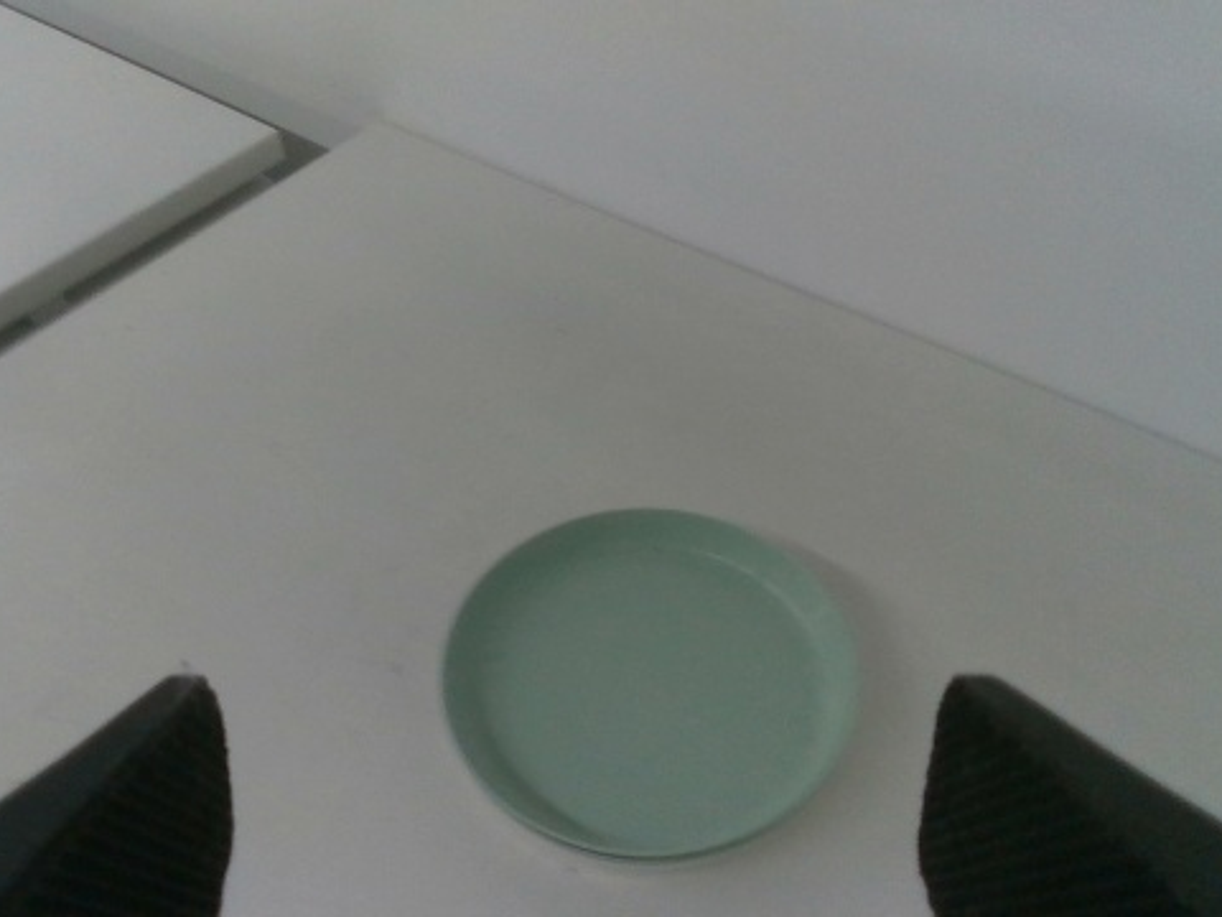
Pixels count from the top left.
Tell me if the mint green bowl would slide into a 6 inches opening without touching the sides.
no
Estimate the camera's range to the mint green bowl. No need to be exact. Don't use digits.
twenty-one inches
